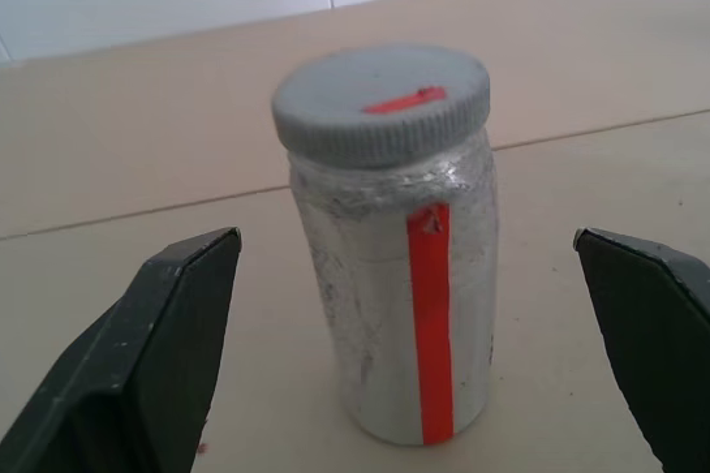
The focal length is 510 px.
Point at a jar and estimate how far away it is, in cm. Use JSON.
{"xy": [387, 330], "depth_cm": 13.6}
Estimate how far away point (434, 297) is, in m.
0.130
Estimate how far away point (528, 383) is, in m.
0.174
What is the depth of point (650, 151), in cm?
28.5
